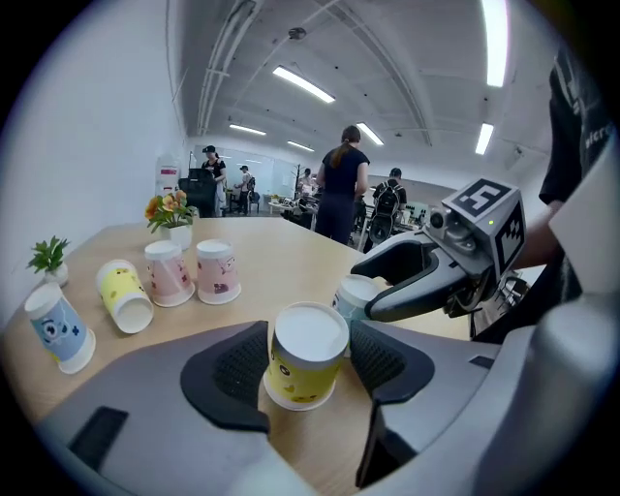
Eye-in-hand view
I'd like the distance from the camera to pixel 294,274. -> Pixel 294,274 is at a depth of 0.32 metres.
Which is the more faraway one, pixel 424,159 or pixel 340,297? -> Given pixel 424,159 and pixel 340,297, the farther one from the lens is pixel 424,159.
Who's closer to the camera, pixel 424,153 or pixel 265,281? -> In this photo, of pixel 424,153 and pixel 265,281, the one closer to the camera is pixel 265,281.
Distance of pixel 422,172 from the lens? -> The camera sees pixel 422,172 at a depth of 3.68 metres.
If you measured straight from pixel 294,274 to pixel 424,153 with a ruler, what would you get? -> In the real scene, pixel 294,274 and pixel 424,153 are separated by 5.71 metres, point to point.
